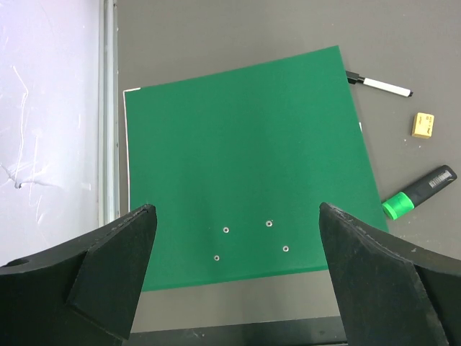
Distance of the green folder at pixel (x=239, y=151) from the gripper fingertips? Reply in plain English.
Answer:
About 227 mm from the green folder.
